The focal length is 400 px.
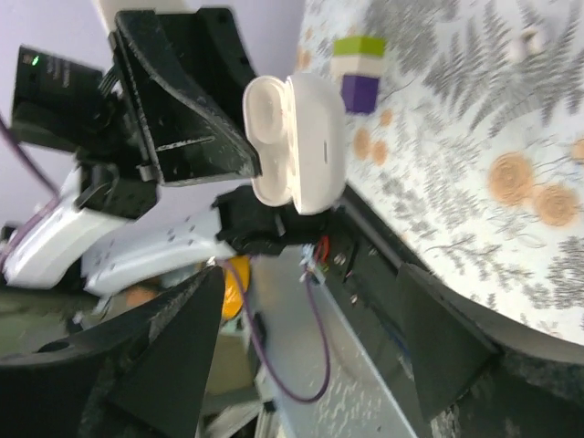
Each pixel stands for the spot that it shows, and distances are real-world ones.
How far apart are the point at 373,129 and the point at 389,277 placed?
0.562ft

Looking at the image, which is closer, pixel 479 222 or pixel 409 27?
pixel 479 222

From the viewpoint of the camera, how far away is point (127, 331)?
8.4cm

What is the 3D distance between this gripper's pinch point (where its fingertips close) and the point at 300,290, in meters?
0.535

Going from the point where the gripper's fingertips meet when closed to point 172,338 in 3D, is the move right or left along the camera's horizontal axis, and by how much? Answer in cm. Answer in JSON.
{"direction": "left", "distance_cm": 3.5}

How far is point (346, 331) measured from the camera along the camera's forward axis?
1.720 ft

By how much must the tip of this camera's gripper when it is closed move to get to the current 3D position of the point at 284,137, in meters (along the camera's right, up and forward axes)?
(-0.011, 0.061, 0.048)

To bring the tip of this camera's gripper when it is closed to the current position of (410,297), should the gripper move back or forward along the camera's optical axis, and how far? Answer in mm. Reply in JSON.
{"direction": "back", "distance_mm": 26}

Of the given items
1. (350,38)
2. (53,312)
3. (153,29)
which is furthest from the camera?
(53,312)

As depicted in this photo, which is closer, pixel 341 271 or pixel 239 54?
pixel 239 54

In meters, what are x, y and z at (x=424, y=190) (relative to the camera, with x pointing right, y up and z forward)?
(0.129, 0.028, 0.378)

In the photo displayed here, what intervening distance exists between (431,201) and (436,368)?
293 millimetres

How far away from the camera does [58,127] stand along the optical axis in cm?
28.8

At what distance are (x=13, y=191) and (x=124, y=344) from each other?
0.798m

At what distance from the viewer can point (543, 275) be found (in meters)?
0.265

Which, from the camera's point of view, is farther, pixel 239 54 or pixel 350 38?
pixel 350 38

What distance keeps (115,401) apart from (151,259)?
46.8cm

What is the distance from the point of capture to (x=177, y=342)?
0.097 metres

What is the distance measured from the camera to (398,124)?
1.347 ft

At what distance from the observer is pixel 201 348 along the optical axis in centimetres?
11.6

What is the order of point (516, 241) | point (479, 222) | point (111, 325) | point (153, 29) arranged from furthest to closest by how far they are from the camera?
point (479, 222) → point (516, 241) → point (153, 29) → point (111, 325)

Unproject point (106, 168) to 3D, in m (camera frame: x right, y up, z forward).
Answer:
(-0.156, 0.043, 0.339)

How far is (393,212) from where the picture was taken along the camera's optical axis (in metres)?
0.424

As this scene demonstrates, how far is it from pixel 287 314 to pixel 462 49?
21.35 inches

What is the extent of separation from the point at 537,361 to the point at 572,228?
243 millimetres

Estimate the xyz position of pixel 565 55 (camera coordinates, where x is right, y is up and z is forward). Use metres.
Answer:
(0.178, 0.107, 0.247)

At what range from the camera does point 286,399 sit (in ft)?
2.482
